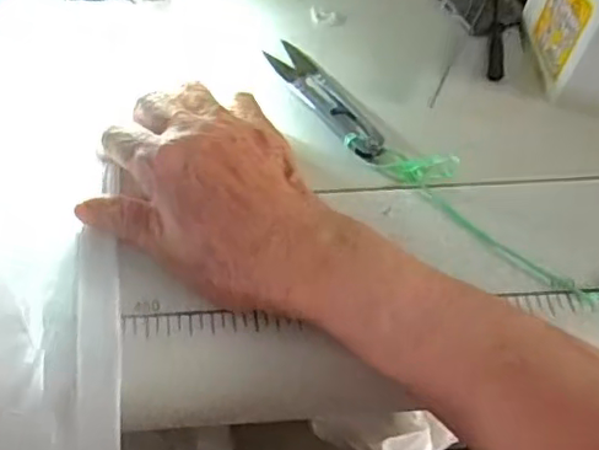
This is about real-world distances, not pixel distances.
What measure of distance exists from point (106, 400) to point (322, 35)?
0.833 ft

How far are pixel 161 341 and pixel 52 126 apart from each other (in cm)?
13.5

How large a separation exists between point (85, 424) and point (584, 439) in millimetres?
198

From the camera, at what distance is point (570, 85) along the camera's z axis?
1.332ft

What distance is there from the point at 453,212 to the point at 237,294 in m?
0.128

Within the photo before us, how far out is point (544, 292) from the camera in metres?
0.350

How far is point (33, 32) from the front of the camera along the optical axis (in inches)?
15.32

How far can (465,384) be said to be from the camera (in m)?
0.284

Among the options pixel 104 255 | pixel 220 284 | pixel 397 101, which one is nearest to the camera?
pixel 220 284

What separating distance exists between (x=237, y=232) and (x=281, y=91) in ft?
0.431

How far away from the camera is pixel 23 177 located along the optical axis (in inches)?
13.60

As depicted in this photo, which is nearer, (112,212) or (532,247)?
(112,212)

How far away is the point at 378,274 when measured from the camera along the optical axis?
296 mm

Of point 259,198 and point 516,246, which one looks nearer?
point 259,198

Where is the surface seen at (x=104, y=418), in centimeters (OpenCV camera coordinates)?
(-8.4, 8.3, 30.1)

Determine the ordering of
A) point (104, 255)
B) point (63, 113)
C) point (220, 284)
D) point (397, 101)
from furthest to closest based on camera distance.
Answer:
point (397, 101) → point (63, 113) → point (104, 255) → point (220, 284)

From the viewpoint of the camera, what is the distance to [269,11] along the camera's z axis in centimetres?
44.3

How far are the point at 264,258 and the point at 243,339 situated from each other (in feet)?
0.149

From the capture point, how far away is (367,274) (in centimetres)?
29.6

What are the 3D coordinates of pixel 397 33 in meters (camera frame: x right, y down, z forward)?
(0.059, -0.117, 0.444)

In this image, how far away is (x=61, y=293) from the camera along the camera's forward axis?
12.62 inches

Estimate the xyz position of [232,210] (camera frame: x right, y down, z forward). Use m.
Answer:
(-0.029, -0.006, 0.302)
